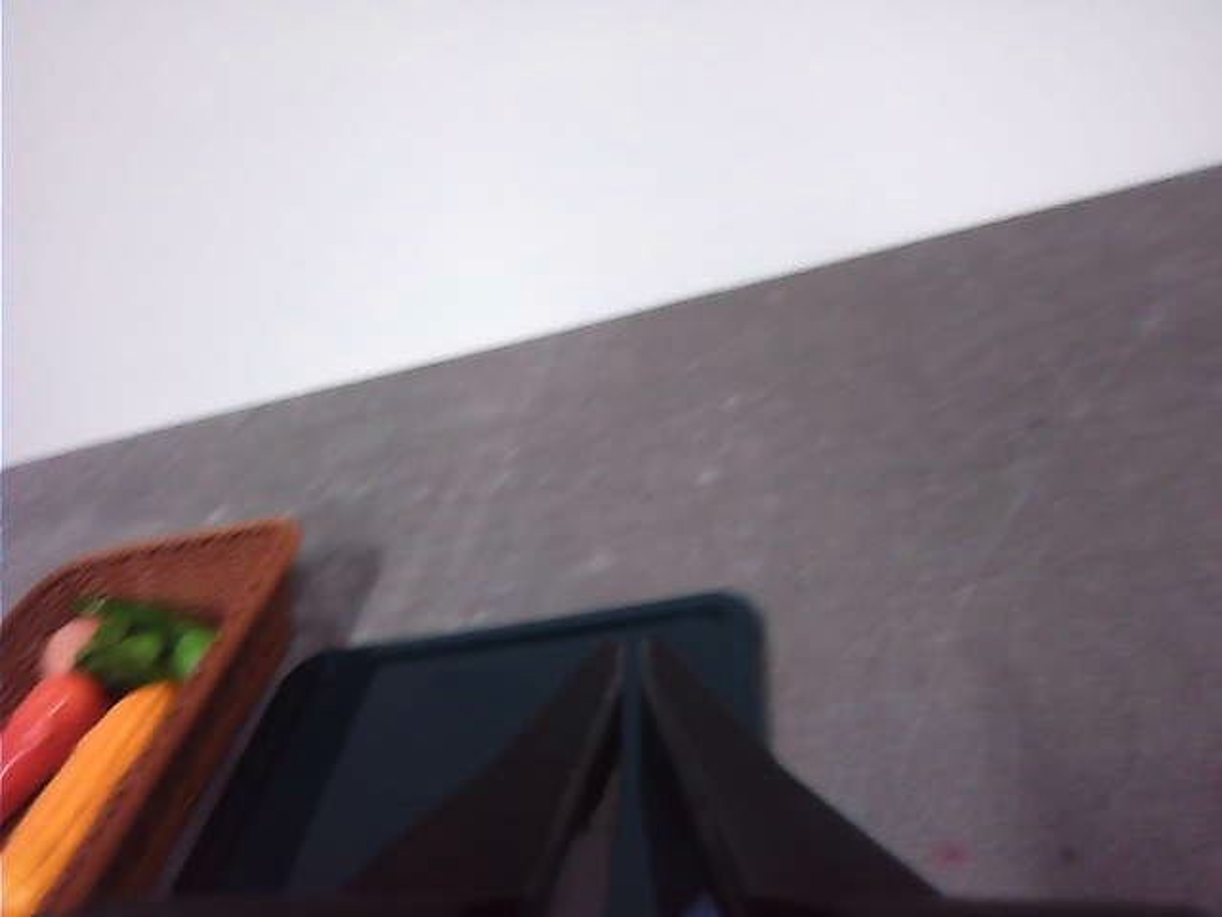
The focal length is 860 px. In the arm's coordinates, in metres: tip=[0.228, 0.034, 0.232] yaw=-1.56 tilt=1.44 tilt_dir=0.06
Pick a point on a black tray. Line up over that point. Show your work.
Black tray: at (461, 746)
Where the gripper would land: below the picture
Offset right in the picture ≈ -0.155 m
Offset up in the picture ≈ 0.198 m
Picture right, in the arm's axes = (cos(yaw), sin(yaw)) = (cos(-1.56), sin(-1.56)) = (0.011, -1.000)
Picture up, in the arm's axes = (-sin(yaw), cos(yaw)) = (1.000, 0.011)
Move = offset right · picture right + offset up · picture up = -0.155 · (0.011, -1.000) + 0.198 · (1.000, 0.011) = (0.196, 0.157) m
Goal = tip + move = (0.228, 0.034) + (0.196, 0.157) = (0.424, 0.191) m
Distance to move = √(0.196² + 0.157²) = 0.251 m
Lined up to begin with (within 0.02 m)? 0.251 ≥ 0.02, so no
